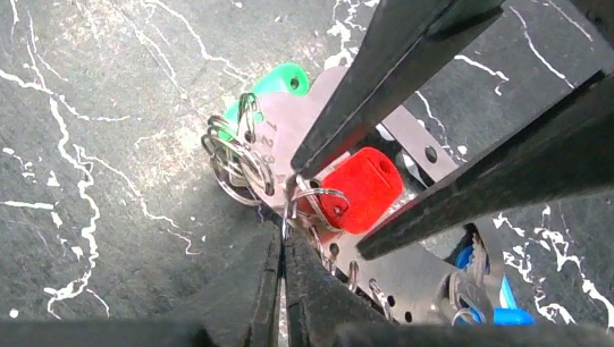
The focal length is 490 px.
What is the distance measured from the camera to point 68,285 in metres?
0.184

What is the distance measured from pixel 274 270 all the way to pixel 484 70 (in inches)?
6.83

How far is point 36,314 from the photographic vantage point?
0.592 ft

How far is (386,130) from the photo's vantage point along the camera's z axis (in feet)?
0.714

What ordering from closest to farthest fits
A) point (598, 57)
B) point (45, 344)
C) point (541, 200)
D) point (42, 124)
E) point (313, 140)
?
point (45, 344) → point (541, 200) → point (313, 140) → point (42, 124) → point (598, 57)

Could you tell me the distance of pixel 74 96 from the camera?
19.3cm

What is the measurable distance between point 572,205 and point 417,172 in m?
0.083

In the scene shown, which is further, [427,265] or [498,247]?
[498,247]

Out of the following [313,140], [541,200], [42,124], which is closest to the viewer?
[541,200]

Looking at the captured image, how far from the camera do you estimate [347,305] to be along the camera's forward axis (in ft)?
0.273

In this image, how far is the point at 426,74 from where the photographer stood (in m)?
0.117

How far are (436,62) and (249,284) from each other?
6.5 cm

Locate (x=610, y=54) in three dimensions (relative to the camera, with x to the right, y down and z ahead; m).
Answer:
(0.155, -0.061, 0.255)

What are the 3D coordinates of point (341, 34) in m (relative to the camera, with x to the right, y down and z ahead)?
(0.015, -0.063, 0.222)

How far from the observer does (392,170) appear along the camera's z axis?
6.54 inches

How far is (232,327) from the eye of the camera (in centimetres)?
7.1

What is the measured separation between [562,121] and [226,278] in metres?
0.068

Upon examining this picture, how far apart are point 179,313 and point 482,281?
164mm

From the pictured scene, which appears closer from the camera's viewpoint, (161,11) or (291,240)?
(291,240)

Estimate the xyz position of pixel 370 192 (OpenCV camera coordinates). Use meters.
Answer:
(0.020, 0.006, 0.160)

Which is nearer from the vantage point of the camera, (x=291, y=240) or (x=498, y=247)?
(x=291, y=240)

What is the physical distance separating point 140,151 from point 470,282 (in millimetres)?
147

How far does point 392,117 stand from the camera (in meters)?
0.209
